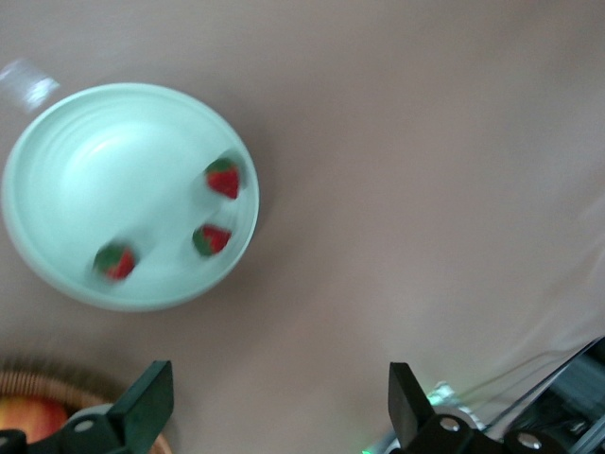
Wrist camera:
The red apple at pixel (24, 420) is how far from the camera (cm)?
About 30.1 cm.
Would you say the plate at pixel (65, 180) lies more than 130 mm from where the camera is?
Yes
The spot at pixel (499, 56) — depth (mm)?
Close to 427 mm.
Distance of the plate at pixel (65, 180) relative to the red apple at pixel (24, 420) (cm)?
Roughly 20.2 cm.
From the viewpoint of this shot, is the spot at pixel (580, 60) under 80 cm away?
Yes
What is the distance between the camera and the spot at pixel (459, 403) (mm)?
It's 641 mm away.
